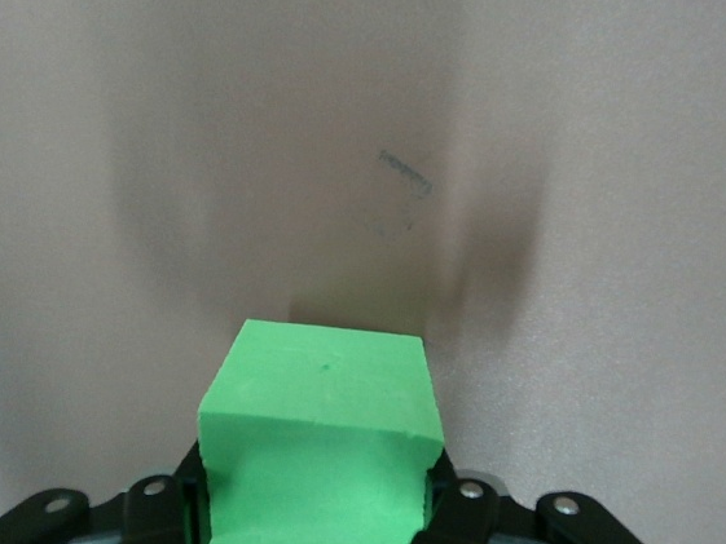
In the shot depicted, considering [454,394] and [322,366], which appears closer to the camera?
[322,366]

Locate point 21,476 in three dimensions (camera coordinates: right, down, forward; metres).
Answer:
(-0.158, 0.095, 0.227)

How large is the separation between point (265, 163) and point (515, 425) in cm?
12.6

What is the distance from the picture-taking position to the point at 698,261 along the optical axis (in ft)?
0.501

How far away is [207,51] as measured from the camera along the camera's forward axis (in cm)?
16.3

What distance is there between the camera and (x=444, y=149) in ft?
0.518

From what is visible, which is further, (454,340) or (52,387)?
(52,387)

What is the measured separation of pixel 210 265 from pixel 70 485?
0.131 metres

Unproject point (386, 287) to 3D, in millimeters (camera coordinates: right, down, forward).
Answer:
(8, 5, 173)

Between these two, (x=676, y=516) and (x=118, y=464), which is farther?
(x=118, y=464)

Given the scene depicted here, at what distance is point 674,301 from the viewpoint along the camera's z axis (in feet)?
0.515

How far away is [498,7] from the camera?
5.71 inches

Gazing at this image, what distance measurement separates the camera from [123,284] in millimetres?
191

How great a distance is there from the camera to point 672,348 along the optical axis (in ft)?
0.527

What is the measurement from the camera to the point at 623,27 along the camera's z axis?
141 millimetres

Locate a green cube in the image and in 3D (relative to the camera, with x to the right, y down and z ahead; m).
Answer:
(319, 454), at (-0.011, 0.044, 0.121)

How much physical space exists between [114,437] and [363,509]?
0.451ft
